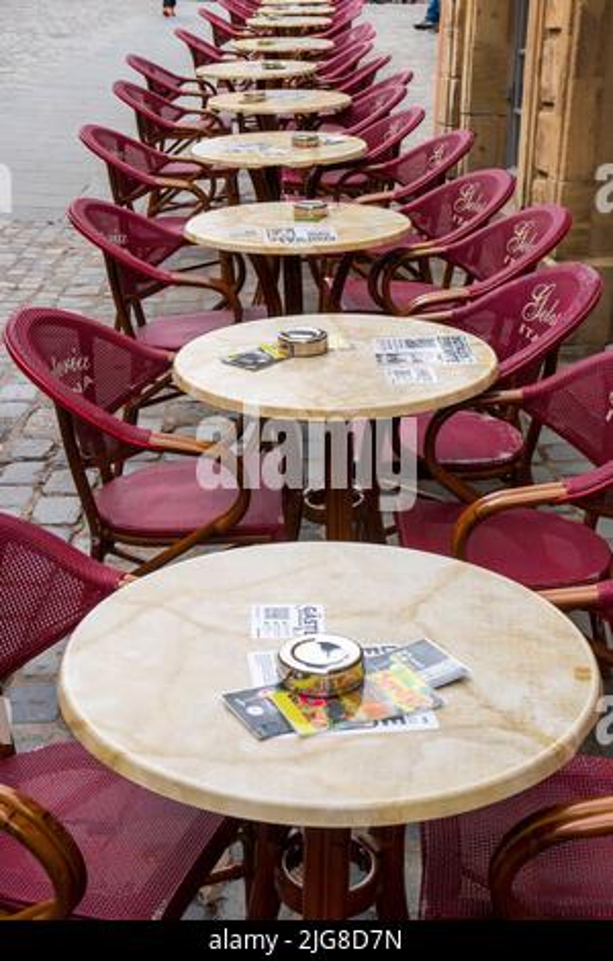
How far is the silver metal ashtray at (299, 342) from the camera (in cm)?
320.1
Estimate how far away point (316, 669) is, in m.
1.83
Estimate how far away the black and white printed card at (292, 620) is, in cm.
202.1
